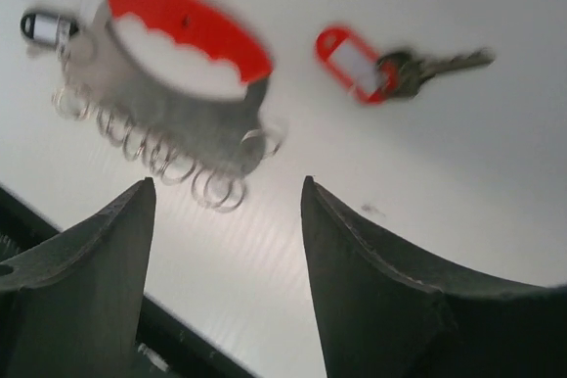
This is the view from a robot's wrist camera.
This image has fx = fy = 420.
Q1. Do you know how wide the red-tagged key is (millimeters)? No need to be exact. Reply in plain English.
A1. The estimated width of the red-tagged key is 23 mm.

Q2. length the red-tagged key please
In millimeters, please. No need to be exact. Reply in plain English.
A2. Based on the photo, the length of the red-tagged key is estimated at 48 mm.

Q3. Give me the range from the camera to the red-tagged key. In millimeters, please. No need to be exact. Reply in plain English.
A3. In camera coordinates, the red-tagged key has a depth of 221 mm.

